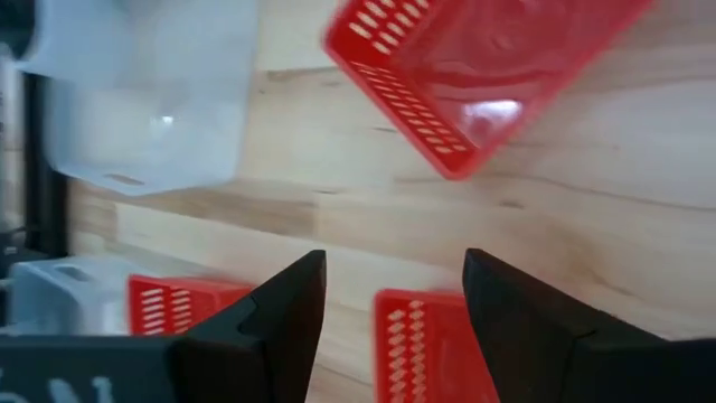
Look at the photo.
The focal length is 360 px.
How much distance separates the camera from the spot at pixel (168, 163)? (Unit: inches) The spot at pixel (168, 163) sits about 15.7 inches away.
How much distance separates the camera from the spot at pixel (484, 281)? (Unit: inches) The spot at pixel (484, 281) sits about 3.5 inches away.
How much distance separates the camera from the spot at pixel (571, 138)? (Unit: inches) The spot at pixel (571, 138) sits about 8.4 inches away.
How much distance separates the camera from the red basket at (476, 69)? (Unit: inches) The red basket at (476, 69) sits about 9.3 inches away.
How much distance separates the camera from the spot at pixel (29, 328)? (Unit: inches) The spot at pixel (29, 328) sits about 17.4 inches away.
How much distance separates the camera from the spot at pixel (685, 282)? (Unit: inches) The spot at pixel (685, 282) sits about 7.4 inches away.
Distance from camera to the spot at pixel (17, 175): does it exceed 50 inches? No
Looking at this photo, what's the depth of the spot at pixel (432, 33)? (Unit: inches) Estimated at 9.8 inches.
